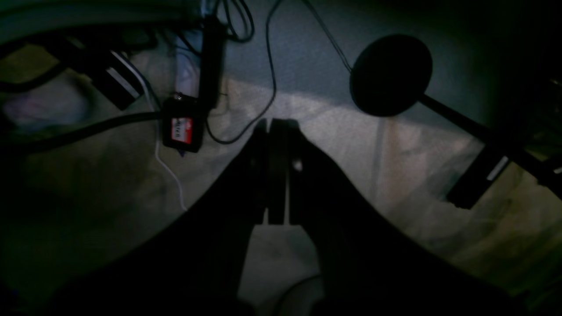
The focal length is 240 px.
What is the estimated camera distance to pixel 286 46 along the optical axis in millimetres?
229

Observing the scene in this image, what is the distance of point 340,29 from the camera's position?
22.5cm

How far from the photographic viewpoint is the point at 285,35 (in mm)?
224
